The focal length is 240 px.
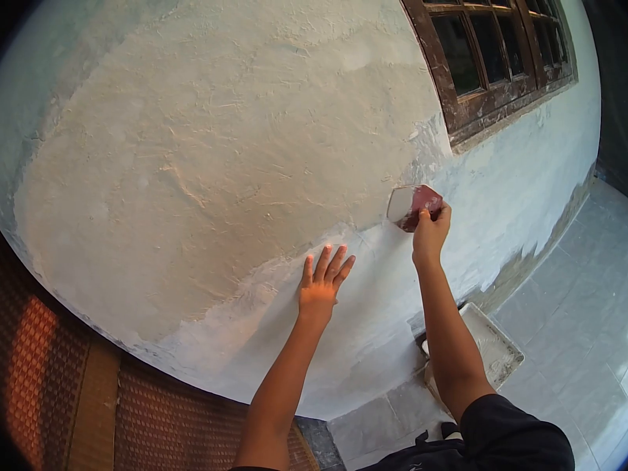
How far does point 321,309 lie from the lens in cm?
42.6

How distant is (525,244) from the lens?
0.80m

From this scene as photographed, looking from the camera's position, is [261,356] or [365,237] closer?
[365,237]

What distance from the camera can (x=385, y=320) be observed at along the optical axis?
67.5 centimetres

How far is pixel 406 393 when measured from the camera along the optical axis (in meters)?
1.08

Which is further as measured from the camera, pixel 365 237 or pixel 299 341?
pixel 365 237

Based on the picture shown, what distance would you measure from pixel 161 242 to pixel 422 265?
0.44m

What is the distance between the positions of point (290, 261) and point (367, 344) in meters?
0.46

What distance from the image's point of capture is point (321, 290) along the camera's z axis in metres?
0.45

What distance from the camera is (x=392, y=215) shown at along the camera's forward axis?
0.45 metres

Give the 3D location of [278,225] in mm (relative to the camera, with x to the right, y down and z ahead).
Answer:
(-58, -17, 396)

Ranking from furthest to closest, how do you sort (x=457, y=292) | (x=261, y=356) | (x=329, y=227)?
(x=457, y=292), (x=261, y=356), (x=329, y=227)

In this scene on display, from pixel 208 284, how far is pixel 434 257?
1.325ft

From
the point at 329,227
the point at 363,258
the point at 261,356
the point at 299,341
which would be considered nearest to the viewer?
the point at 299,341

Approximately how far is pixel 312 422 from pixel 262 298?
139.4 cm

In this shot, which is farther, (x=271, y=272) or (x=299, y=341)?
(x=271, y=272)

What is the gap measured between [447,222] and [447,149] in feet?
0.51

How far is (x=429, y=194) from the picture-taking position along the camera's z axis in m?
0.41

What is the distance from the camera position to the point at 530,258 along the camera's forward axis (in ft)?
3.06

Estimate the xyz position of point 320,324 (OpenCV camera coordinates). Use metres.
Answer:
(0.010, 0.160, 0.414)

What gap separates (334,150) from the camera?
1.161ft

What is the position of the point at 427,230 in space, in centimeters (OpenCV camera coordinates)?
(18.7, -1.0, 36.7)

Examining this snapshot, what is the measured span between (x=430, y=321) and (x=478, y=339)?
0.63 m
